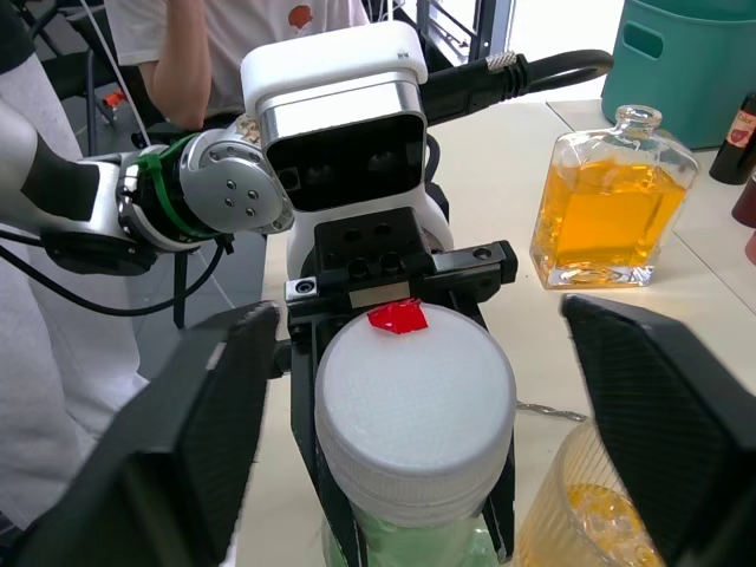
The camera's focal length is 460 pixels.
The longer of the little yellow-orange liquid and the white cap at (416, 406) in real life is the little yellow-orange liquid.
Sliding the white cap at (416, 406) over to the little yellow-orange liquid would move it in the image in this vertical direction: up.
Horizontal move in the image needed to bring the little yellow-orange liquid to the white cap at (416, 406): left.
